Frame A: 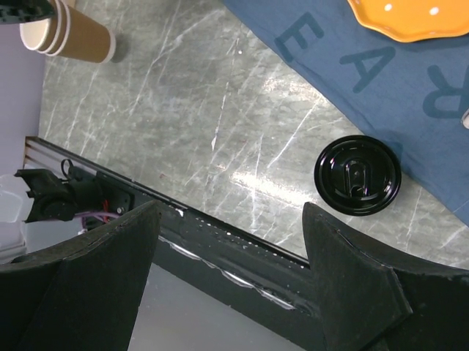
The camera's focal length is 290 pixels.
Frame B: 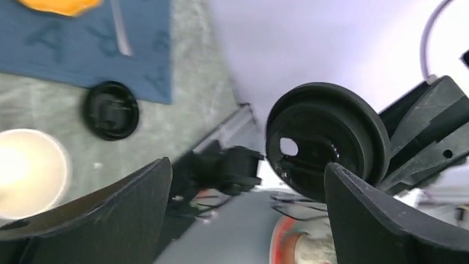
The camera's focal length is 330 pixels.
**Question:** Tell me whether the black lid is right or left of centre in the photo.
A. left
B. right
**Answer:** A. left

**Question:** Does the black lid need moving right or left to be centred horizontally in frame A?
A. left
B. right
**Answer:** A. left

